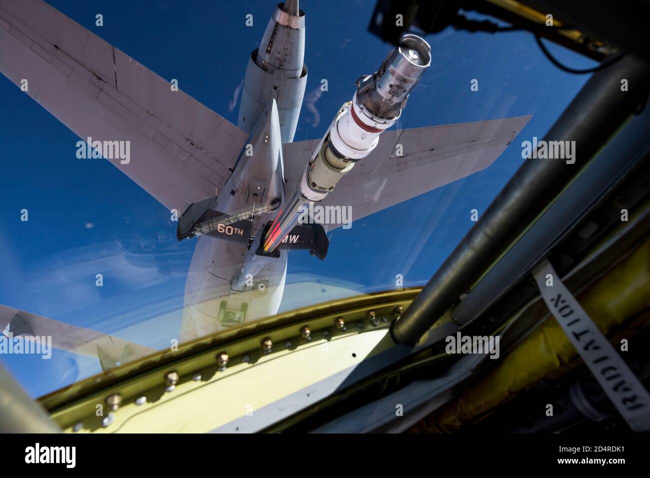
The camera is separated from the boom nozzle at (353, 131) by 132.0 cm.
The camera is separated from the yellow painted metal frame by 88.0 cm.
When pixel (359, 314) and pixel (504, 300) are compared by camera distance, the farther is pixel (359, 314).
